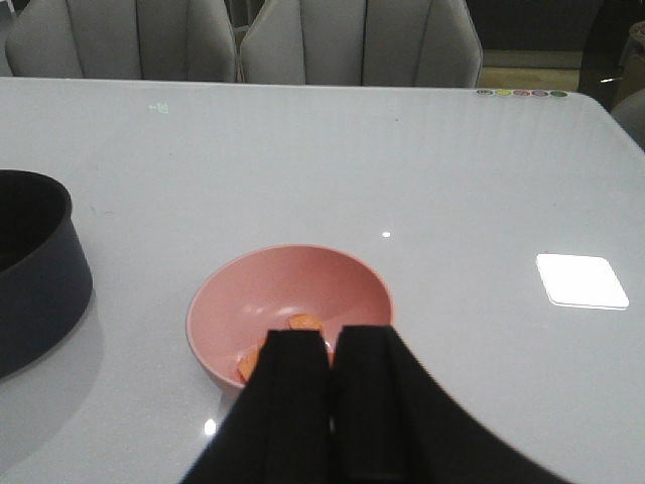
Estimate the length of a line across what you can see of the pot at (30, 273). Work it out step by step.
True span ~ 14.3 cm
Edges: (46, 176), (46, 352)
Apparent span = 352 - 176 = 176 px
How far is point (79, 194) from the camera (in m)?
0.561
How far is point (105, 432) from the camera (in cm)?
32.6
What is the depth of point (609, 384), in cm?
35.1
